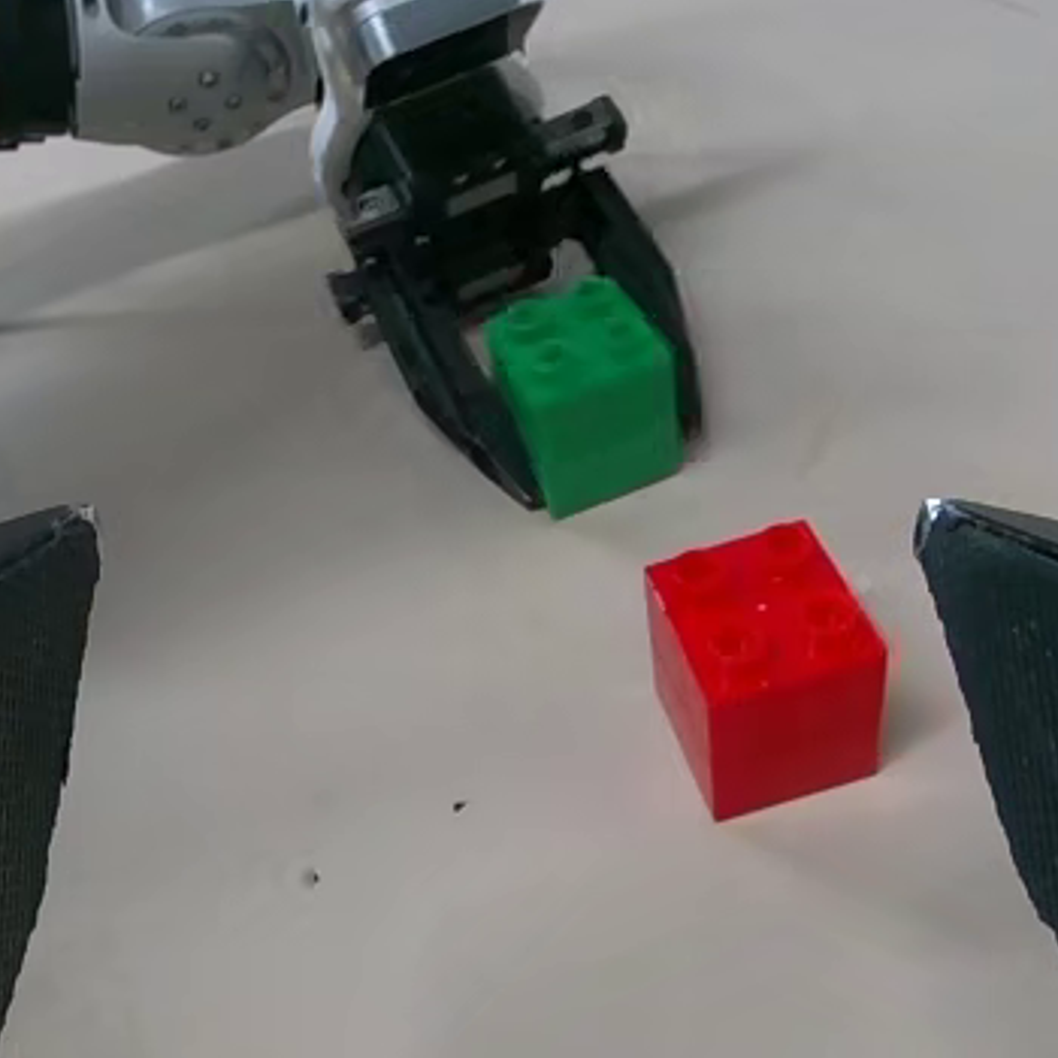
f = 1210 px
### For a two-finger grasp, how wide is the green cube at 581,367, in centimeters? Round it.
About 3cm, judging by the image.

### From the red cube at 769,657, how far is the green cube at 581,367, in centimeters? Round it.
Close to 8cm.

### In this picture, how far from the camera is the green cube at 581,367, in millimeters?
About 246mm from the camera.

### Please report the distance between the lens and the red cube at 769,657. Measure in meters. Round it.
0.19m or so.

